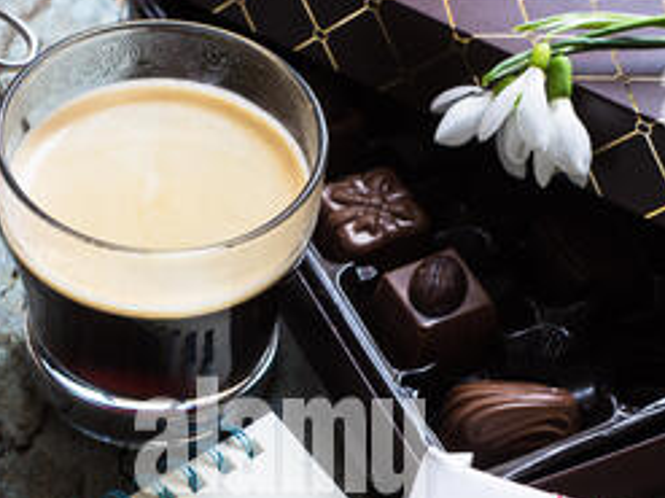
> To grasp the assorted chocolate at pixel (372, 219), what opening width is needed?
24 mm
> depth of the dark chocolate piece at pixel (507, 418)
[A] 499 mm [B] 254 mm
A
> How far would I have to move to get from the dark chocolate piece at pixel (507, 418) to the glass coffee cup at pixel (127, 294) in a straight line?
[A] 45 mm [B] 87 mm
B
> How wide does the hand have to open to take the glass coffee cup?
[A] 65 mm [B] 128 mm
A
